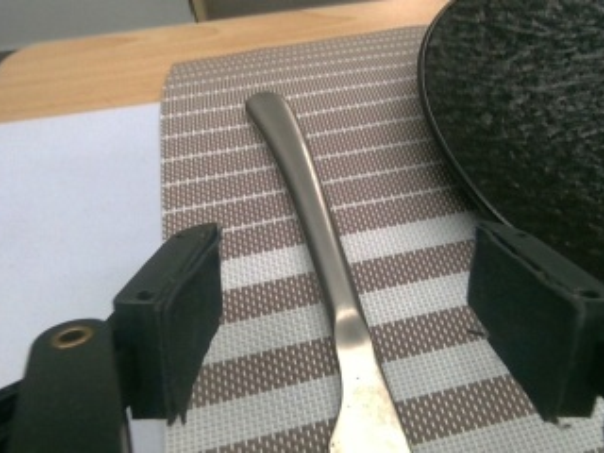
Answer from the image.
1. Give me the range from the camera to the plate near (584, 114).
Around 0.159 metres
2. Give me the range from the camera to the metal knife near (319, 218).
Around 0.143 metres
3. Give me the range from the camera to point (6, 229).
Around 0.149 metres
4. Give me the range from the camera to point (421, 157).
Around 0.162 metres
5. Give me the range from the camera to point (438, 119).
Around 0.141 metres
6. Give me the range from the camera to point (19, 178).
Around 0.163 metres
